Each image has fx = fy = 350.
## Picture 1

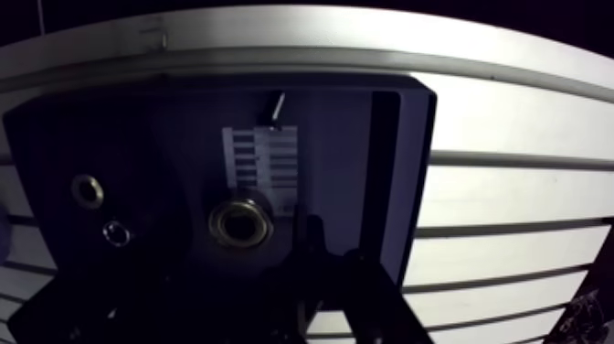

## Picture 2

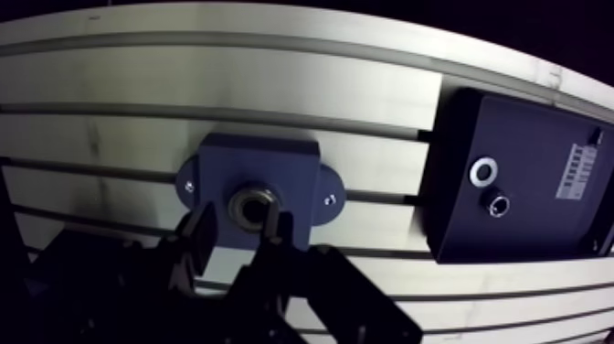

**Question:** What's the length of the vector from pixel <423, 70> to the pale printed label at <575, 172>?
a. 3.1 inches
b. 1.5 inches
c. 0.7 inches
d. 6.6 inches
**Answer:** d. 6.6 inches

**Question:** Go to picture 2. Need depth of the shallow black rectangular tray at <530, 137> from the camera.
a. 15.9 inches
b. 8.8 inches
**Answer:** b. 8.8 inches

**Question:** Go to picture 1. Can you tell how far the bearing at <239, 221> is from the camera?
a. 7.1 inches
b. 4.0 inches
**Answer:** a. 7.1 inches

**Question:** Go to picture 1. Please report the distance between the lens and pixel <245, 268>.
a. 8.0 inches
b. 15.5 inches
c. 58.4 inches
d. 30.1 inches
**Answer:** a. 8.0 inches

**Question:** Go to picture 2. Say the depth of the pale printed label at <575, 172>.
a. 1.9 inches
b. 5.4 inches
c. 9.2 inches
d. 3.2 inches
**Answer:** c. 9.2 inches

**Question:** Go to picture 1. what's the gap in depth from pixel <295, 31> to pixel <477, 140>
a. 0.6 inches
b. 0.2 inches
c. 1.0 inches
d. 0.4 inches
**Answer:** c. 1.0 inches

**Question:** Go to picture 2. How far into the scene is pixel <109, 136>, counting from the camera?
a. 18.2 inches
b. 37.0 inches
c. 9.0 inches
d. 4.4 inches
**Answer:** c. 9.0 inches

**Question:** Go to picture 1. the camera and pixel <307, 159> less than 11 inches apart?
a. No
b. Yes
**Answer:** b. Yes

